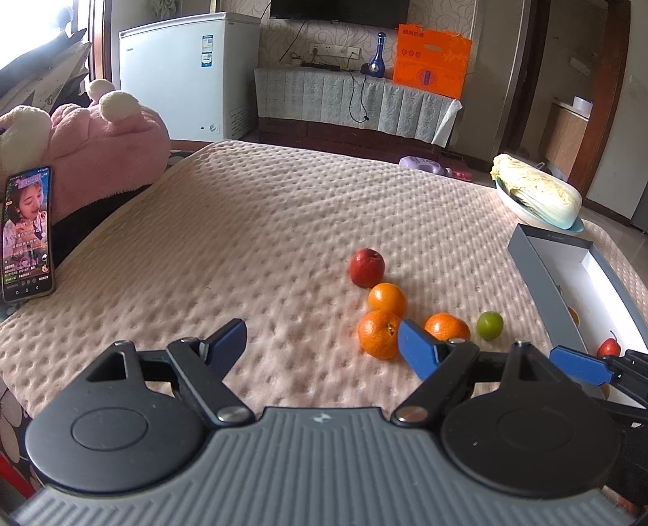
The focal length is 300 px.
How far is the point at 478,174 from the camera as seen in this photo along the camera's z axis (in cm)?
194.9

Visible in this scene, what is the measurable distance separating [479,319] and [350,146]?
1.667 meters

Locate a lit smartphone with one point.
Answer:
(27,234)

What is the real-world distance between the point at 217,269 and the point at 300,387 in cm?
14.6

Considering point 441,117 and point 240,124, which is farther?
point 240,124

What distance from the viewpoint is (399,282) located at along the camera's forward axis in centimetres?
29.7

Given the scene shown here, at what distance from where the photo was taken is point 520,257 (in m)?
0.329

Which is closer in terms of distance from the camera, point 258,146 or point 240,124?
point 258,146

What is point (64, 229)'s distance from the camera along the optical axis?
0.262 meters

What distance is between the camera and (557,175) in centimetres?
238.9

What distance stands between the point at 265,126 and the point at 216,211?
1648mm

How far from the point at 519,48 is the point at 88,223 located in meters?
2.408

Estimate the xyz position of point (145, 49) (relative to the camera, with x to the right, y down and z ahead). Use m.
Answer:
(-1.091, -1.254, 1.292)

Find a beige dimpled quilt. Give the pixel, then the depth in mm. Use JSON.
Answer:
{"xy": [263, 227], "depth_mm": 348}

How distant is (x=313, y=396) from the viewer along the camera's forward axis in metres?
0.196

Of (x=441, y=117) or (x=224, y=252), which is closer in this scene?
(x=224, y=252)

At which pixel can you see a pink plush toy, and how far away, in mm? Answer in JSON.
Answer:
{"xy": [101, 150], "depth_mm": 293}

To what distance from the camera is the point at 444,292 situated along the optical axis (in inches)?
11.47

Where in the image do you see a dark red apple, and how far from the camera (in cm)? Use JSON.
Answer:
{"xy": [367, 267], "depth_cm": 27.4}

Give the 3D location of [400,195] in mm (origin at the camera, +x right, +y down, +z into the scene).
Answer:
(119, -89, 450)

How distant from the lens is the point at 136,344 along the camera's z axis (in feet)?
0.662
